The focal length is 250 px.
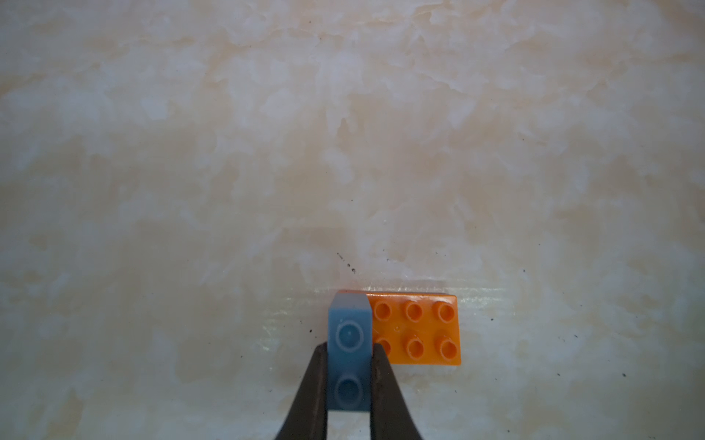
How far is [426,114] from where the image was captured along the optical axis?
163 mm

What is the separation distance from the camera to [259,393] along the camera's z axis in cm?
12.8

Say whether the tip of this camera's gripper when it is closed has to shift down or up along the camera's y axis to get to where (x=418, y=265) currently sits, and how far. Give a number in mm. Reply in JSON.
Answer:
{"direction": "up", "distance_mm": 23}

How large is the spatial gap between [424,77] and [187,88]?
0.161 meters

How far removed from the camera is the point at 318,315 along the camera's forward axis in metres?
0.136

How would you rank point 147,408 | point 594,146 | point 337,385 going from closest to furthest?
point 337,385 < point 147,408 < point 594,146

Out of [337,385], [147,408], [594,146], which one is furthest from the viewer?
[594,146]

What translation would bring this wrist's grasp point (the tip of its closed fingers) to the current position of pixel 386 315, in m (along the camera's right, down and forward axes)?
(0.019, -0.005, 0.025)

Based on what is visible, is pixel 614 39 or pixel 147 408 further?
pixel 614 39

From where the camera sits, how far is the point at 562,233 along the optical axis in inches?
5.78

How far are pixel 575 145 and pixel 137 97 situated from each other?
29.0 cm

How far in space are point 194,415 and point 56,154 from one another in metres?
0.172

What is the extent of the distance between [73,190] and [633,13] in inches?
15.81

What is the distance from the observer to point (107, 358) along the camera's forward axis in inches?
5.15

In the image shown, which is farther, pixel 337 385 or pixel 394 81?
pixel 394 81

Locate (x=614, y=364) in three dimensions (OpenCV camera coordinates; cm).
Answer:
(14.3, 7.5, 13.2)

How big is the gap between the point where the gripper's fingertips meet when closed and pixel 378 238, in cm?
6.5

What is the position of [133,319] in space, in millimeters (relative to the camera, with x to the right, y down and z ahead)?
(-117, 54, 135)

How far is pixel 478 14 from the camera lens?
181 millimetres

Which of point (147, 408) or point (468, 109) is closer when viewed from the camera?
point (147, 408)

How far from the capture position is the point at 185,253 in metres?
0.143

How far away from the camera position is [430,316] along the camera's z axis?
11.9cm

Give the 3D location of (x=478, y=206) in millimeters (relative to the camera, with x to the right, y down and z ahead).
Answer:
(80, -5, 150)

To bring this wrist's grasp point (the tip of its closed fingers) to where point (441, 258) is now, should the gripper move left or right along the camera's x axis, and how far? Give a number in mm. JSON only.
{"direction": "right", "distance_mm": 55}

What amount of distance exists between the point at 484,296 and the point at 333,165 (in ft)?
0.372

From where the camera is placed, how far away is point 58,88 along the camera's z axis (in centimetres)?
16.6

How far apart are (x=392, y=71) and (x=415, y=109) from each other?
0.031 m
